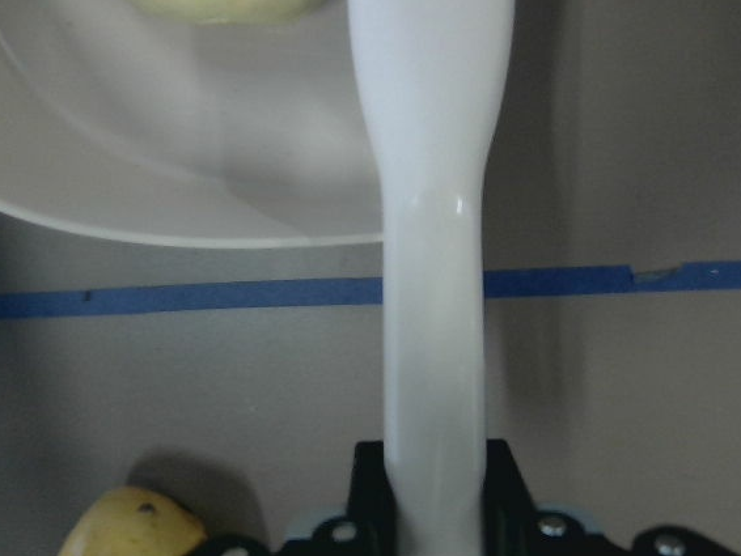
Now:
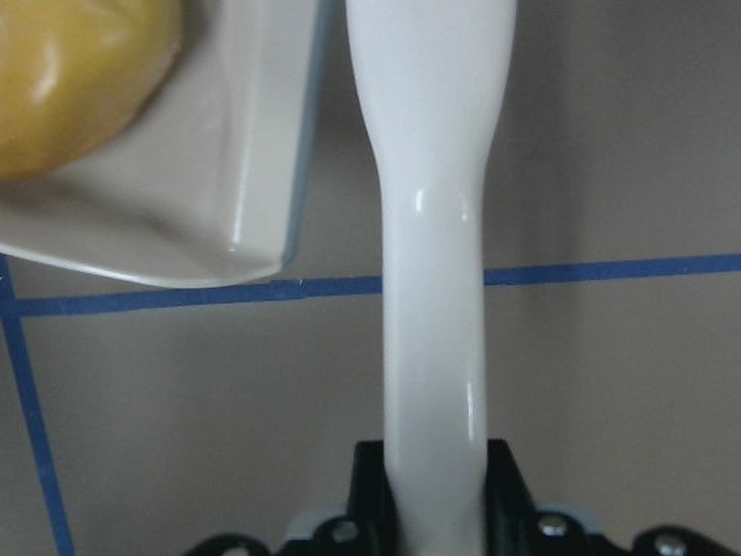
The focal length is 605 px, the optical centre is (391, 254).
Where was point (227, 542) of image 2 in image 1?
on the gripper
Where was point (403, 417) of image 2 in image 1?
moved
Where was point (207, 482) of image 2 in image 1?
out of view
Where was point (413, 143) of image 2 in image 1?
moved
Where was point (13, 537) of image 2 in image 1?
out of view
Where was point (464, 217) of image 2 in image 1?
moved
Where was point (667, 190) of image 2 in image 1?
out of view
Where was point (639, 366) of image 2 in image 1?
out of view
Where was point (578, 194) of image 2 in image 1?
out of view
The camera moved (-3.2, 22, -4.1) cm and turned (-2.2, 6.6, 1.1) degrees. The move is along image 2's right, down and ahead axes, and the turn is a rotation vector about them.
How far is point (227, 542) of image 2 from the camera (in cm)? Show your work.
Same point in image 1: it moves with the camera, so can't triangulate
Depth by eye: about 10.6 cm
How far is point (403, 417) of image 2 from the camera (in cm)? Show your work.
Same point in image 1: it moved, so can't triangulate
Depth by eye: about 13.5 cm
